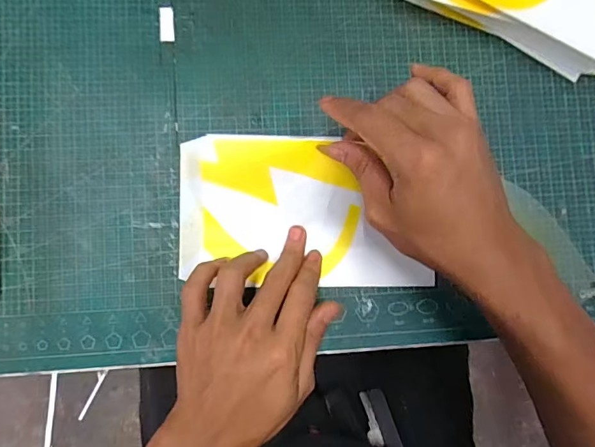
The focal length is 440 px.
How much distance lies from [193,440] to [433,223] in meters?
0.199

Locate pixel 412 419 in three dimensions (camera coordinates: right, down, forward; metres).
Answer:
(0.110, 0.187, 0.427)

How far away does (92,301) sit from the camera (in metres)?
0.324

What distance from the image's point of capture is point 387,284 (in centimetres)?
34.5

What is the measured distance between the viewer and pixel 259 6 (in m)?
0.354

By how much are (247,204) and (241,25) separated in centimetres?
14.2

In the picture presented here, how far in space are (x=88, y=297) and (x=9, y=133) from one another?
0.135 metres

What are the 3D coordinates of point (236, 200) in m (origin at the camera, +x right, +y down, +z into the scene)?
(-0.046, -0.018, 0.338)

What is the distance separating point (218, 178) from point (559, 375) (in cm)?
24.3

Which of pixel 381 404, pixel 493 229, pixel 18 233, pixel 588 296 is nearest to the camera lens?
pixel 493 229

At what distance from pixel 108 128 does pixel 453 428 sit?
0.415m

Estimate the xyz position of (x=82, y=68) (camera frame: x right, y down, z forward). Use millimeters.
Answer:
(-164, -118, 334)

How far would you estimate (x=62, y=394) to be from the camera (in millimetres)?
970

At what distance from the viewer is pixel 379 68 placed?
0.361 m

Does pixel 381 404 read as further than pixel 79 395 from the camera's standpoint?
No

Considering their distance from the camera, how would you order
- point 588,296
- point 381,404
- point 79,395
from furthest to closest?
1. point 79,395
2. point 381,404
3. point 588,296

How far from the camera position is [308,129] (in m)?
0.351

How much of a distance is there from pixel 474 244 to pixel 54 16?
343mm

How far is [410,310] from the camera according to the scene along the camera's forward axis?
13.64 inches

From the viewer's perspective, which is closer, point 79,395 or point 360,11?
point 360,11

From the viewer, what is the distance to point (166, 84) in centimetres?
34.1

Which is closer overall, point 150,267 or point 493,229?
point 493,229

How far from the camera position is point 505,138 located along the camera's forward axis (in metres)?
0.371
